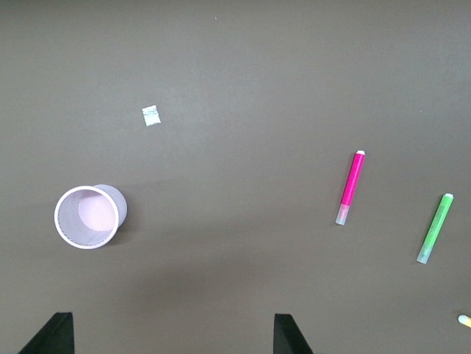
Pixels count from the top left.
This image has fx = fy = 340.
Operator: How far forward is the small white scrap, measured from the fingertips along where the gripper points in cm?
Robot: 40.5
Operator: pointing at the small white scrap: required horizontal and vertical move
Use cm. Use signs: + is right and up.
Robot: [-6.4, 15.6]
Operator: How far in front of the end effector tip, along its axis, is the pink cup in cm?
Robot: 38.4
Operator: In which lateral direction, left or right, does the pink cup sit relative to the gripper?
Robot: left
